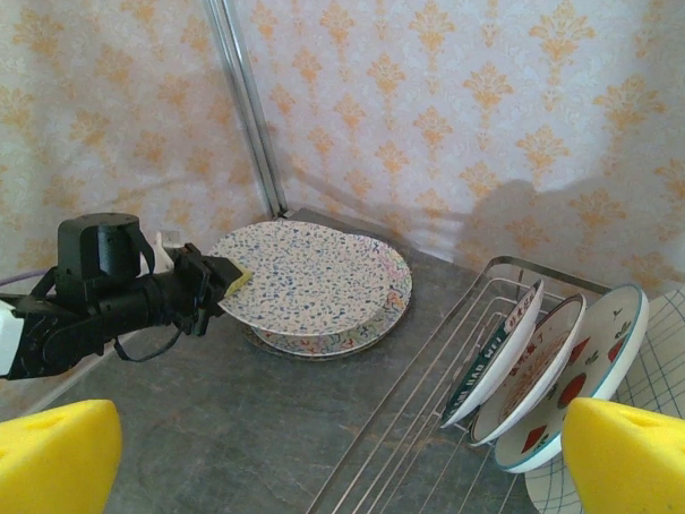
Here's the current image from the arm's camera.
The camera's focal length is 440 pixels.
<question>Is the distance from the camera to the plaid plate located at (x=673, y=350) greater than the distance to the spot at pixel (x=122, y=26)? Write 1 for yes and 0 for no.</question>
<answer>0</answer>
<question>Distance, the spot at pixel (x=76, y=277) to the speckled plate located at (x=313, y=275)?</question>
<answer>298 mm</answer>
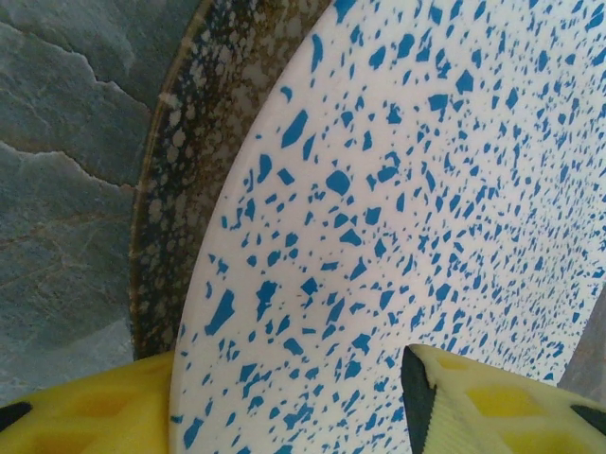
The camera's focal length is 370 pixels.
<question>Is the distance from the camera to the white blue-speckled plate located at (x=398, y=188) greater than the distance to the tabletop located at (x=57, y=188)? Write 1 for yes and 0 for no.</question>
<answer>1</answer>
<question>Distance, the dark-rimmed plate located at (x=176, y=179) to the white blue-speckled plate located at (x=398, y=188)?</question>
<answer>65 mm</answer>
